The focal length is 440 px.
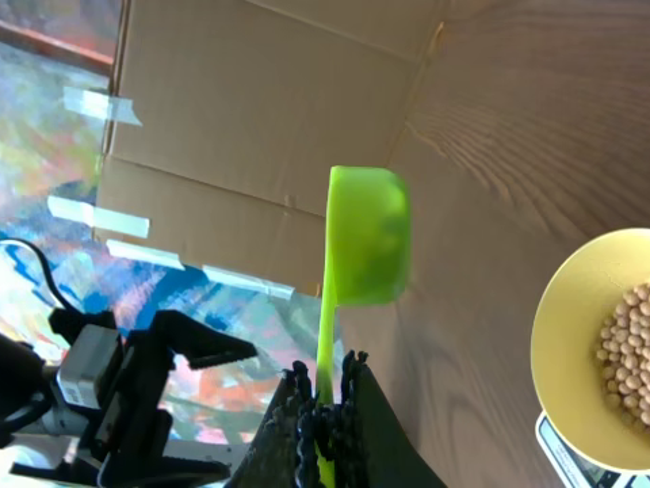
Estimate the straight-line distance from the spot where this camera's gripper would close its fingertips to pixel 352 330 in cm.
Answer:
81.5

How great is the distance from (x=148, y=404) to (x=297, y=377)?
0.31 metres

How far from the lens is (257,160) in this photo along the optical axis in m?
0.97

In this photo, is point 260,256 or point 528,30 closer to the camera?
point 528,30

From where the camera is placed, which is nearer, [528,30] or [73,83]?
[528,30]

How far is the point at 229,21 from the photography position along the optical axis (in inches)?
33.44

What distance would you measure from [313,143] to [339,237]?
2.858 ft

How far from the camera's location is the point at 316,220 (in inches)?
40.71

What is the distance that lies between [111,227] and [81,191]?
10.0cm

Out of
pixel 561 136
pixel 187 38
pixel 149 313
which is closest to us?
pixel 561 136

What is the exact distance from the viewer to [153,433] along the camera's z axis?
342mm

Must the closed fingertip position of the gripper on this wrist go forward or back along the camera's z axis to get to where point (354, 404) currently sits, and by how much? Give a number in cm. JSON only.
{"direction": "back", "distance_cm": 1.7}

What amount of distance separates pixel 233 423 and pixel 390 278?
1290 millimetres

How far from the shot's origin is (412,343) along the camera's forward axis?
624 mm

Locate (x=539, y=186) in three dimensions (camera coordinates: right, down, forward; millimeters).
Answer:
(216, -58, 446)

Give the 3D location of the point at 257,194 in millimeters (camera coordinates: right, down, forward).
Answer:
(-153, -113, 999)

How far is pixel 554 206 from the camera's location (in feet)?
1.37

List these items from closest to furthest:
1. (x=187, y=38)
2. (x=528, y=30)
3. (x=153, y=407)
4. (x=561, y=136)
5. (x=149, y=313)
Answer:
(x=153, y=407) < (x=561, y=136) < (x=528, y=30) < (x=187, y=38) < (x=149, y=313)

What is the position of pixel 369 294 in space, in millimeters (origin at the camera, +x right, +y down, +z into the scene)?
(11, 13, 116)

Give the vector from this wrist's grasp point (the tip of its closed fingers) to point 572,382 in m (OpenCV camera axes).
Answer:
(0.151, 0.049, 0.171)

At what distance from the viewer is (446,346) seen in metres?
0.53

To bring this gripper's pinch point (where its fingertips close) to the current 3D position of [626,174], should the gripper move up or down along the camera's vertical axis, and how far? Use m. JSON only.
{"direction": "up", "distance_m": 0.089}

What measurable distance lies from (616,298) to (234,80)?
2.662ft

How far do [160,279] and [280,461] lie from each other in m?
1.09

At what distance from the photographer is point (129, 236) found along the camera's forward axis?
1022 mm

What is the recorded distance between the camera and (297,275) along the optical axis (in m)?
1.09

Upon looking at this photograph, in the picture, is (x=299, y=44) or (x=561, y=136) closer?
(x=561, y=136)
